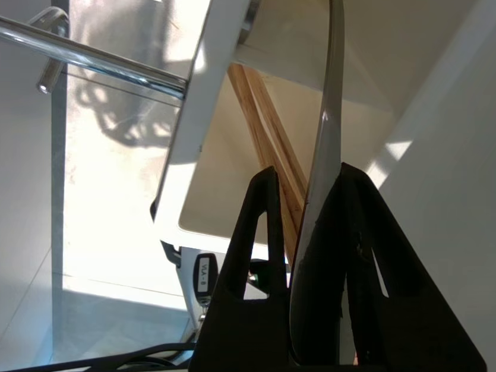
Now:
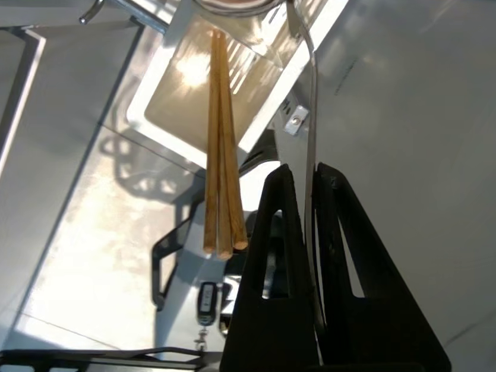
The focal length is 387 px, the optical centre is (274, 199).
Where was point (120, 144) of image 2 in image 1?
[95, 92]
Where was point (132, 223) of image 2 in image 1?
[137, 174]
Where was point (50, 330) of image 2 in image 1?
[96, 286]
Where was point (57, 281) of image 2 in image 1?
[83, 242]
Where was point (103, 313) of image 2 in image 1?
[136, 264]
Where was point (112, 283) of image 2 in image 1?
[136, 235]
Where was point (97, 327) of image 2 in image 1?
[135, 277]
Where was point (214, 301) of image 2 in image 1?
[212, 279]
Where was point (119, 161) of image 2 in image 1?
[100, 111]
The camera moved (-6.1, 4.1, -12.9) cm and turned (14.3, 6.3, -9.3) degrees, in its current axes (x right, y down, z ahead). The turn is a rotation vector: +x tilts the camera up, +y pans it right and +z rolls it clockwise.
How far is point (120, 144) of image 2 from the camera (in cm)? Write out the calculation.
In image 1: (95, 92)
Lens distortion: small
Without the rotation = (95, 92) rotated by (-14.3, -6.3, 9.3) degrees = (63, 157)
Shift in x = 63 - 120 = -57 px
Pixels from centre = 63 - 274 = -211 px
Depth = (focal length × move right - pixels from centre × move ahead) / shift = (387 × (-6.1) - (-211) × (-12.9)) / (-57) = (-2360.7 - 2721.9) / (-57) = -5082.6 / (-57) = 89.2 cm
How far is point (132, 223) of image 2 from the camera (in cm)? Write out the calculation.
In image 1: (137, 174)
Lens distortion: small
Without the rotation = (137, 174) rotated by (-14.3, -6.3, 9.3) degrees = (84, 245)
Shift in x = 84 - 132 = -48 px
Pixels from centre = 84 - 274 = -190 px
Depth = (focal length × move right - pixels from centre × move ahead) / shift = (387 × (-6.1) - (-190) × (-12.9)) / (-48) = (-2360.7 - 2451) / (-48) = -4811.7 / (-48) = 100.2 cm
